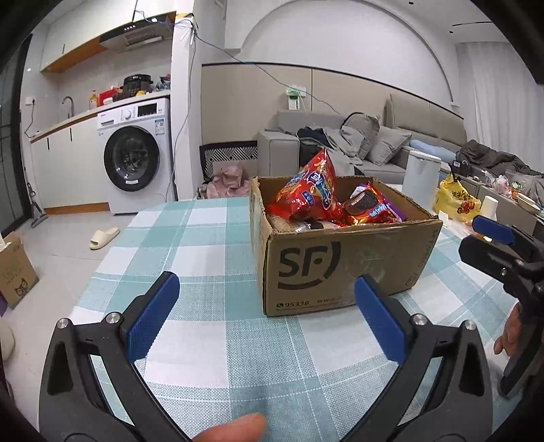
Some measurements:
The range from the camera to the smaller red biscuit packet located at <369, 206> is 0.25 m.
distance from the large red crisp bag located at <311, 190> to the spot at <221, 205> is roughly 0.36 m
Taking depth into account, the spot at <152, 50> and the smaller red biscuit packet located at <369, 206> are 2.55 m apart.
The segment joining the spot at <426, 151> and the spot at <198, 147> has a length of 2.57 m.
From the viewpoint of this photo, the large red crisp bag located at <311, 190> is 0.21 m away.
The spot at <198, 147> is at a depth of 2.04 m.
